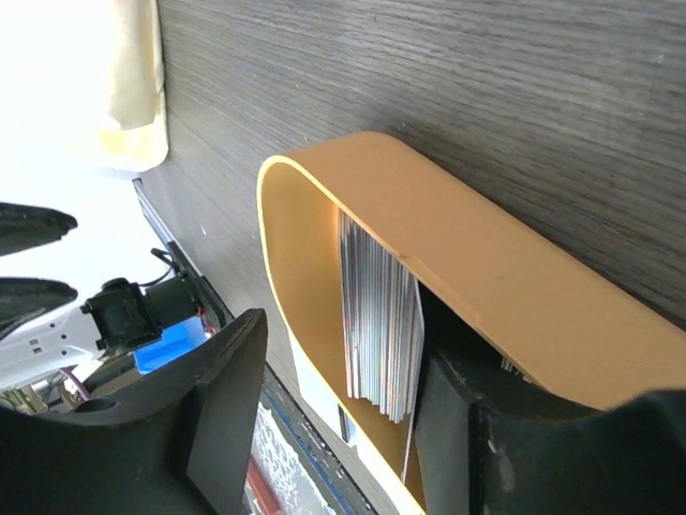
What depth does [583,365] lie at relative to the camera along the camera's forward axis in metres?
0.088

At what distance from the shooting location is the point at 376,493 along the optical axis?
0.337 m

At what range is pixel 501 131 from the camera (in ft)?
0.415

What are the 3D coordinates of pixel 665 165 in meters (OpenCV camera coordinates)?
(0.066, -0.019, 0.095)

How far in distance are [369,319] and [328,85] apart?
3.85 inches

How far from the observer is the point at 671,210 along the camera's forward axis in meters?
0.097

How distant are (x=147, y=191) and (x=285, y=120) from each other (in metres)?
0.584

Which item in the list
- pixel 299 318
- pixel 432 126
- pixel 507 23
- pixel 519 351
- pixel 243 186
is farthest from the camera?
pixel 243 186

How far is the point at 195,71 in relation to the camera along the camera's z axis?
0.321 m

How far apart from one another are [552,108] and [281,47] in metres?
0.138

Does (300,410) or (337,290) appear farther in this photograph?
(300,410)

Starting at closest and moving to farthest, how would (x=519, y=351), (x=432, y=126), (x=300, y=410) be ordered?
(x=519, y=351) < (x=432, y=126) < (x=300, y=410)

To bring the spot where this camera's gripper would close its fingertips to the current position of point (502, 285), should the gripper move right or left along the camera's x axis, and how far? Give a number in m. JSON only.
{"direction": "right", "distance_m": 0.039}

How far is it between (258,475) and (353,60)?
862 mm

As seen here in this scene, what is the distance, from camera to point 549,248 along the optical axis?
0.116 metres

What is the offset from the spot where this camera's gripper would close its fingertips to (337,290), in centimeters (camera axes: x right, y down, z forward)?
(0.1, -0.5, 6.7)

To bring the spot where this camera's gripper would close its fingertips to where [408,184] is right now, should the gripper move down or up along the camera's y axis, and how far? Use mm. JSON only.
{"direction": "up", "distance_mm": 41}

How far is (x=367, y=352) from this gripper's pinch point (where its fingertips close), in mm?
22

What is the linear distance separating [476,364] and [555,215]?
1.99 inches

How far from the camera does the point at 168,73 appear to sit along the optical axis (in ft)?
1.240

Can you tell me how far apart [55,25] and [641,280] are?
39.9 cm

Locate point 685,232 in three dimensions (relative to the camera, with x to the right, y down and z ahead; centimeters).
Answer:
(7.2, -0.5, 9.7)

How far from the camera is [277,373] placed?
45.9 centimetres

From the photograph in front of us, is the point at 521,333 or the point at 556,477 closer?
the point at 556,477

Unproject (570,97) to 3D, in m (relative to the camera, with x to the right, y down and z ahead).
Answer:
(0.052, -0.037, 0.106)

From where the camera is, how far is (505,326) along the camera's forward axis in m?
0.094

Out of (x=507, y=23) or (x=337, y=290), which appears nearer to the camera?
(x=507, y=23)
